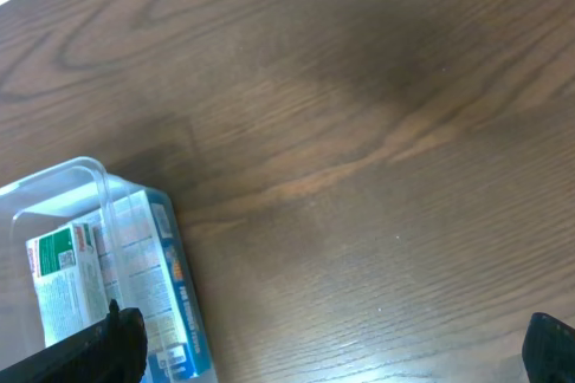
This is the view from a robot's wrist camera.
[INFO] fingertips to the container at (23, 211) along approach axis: 21.4 centimetres.
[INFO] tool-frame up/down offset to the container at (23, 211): Down by 6.9 centimetres.
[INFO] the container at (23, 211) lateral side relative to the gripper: Left.
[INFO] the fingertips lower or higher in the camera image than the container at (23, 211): Lower.
